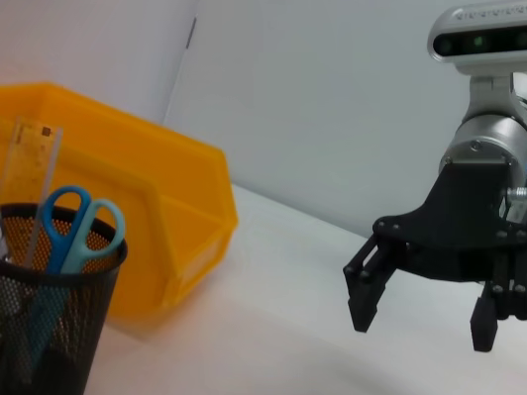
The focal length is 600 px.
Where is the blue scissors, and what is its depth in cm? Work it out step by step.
Location: (71, 252)
Endpoints: (45, 231), (124, 224)
Size in pixels = √((124 - 45)² + (231 - 224)²) = 79 px
Physical size ≈ 4.9 cm
Distance = focal length × physical size / size in pixels = 600 × 4.9 / 79 = 37.2 cm
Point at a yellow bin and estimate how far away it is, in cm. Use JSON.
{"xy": [165, 178], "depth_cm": 54.7}
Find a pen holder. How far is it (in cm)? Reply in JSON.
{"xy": [52, 312], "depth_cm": 31.0}
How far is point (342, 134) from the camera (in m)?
0.82
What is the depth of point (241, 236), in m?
0.69
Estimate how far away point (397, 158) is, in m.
0.82
